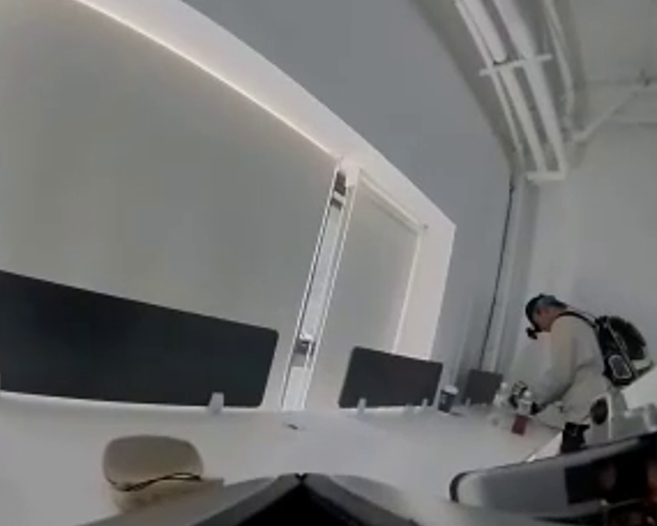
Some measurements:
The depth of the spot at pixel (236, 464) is 2.0 ft.
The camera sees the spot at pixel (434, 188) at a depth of 6.3 ft.
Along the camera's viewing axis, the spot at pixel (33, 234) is 2.3 ft out.
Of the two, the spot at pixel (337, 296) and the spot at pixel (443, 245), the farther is the spot at pixel (443, 245).
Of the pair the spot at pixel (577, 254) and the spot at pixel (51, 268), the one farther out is the spot at pixel (577, 254).
